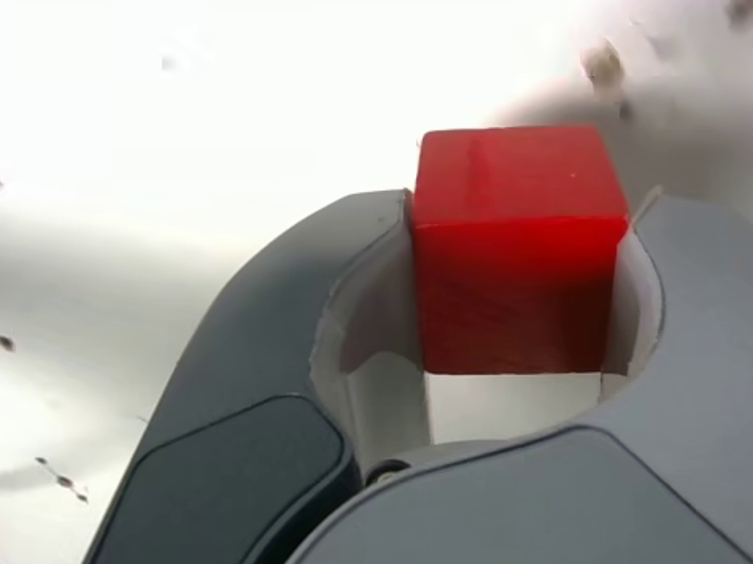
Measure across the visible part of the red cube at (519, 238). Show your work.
Physical size ≈ 5.3 cm
Edge pixels: (517, 128), (522, 373)
Apparent size = √((522 − 517)² + (373 − 128)²) = 245 px
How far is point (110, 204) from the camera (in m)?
0.26
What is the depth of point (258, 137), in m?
0.23
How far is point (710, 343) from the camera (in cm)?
7.3
